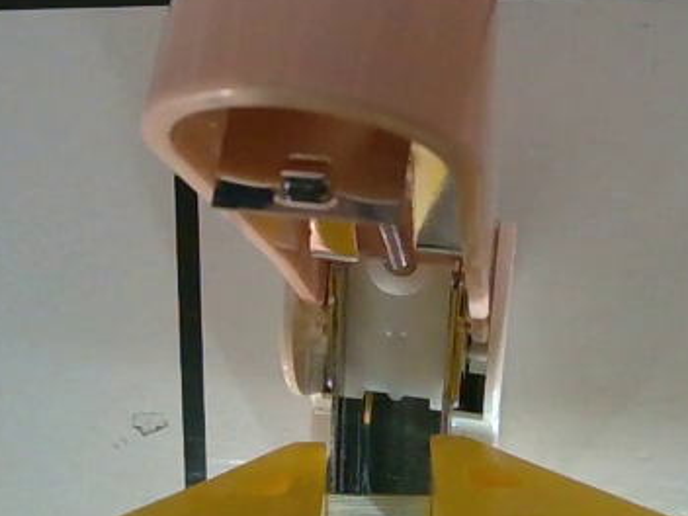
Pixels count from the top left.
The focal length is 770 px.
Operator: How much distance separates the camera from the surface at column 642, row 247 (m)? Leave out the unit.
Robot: 0.107
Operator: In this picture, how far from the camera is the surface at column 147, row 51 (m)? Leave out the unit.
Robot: 0.118
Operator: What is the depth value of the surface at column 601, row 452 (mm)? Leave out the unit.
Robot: 115
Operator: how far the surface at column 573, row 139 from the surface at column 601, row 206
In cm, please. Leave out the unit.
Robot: 1.0
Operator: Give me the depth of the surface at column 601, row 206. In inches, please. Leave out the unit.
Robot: 4.2
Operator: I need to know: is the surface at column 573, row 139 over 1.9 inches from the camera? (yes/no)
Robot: Yes
